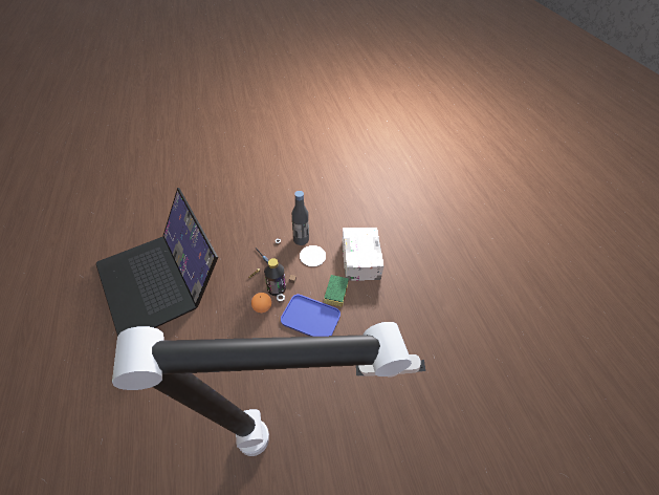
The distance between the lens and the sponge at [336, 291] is 1.25 m.
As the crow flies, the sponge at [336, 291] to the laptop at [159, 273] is 0.61 m.
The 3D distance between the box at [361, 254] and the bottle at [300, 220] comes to 0.24 m.
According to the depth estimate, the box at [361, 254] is 1.30 m from the camera.
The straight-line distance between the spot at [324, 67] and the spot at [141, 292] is 1.76 m.
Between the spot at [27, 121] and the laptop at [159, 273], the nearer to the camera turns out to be the laptop at [159, 273].
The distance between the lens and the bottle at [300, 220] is 1.32 m.
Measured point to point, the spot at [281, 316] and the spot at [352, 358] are 0.66 m apart.
